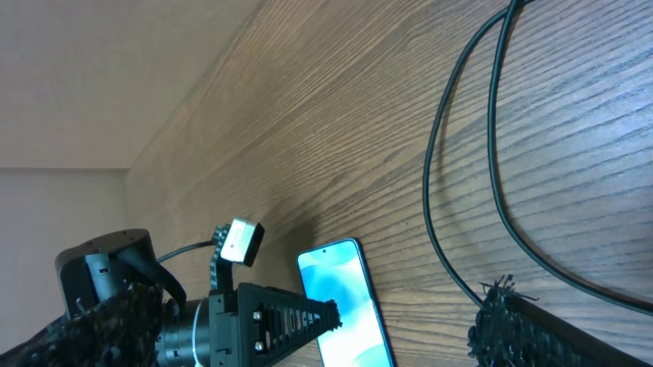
Question: how much do i slide the jaws over and up or down so they're lined up on the phone
Answer in a sentence.
Answer: The lateral and vertical move bringing the gripper in line with the phone is 1.2 inches to the right and 8.4 inches down.

Question: Along the gripper's pointing direction, how far is the fingertip plane from the phone? Answer in a sentence.
Answer: The remaining forward travel before the fingers are even with the phone is 6.3 inches.

